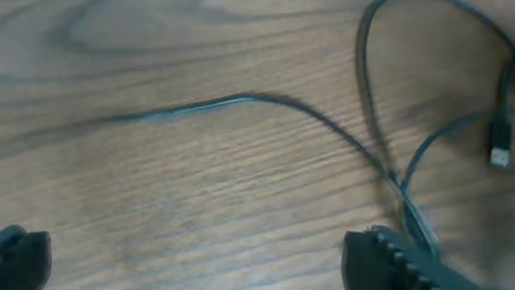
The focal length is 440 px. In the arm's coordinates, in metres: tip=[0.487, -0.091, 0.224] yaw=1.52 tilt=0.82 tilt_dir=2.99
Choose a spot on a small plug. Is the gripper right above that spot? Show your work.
Small plug: pixel (502, 128)
Where the gripper would land: (159, 257)
Offset right in the image: about 0.285 m
Offset up in the image: about 0.105 m
Image right, in the arm's axes = (cos(yaw), sin(yaw)) = (cos(1.52), sin(1.52)) = (0.051, 0.999)
Image up, in the arm's axes = (-sin(yaw), cos(yaw)) = (-0.999, 0.051)
Move = offset right * image right + offset up * image up = 0.285 * (0.051, 0.999) + 0.105 * (-0.999, 0.051) = (-0.090, 0.290) m
Target = tip + move = (0.487, -0.091) + (-0.090, 0.290) = (0.397, 0.199) m
Length of the move = sqrt((-0.090)^2 + 0.290^2) = 0.304 m
Lined up (within 0.02 m)? 0.304 >= 0.02, so no
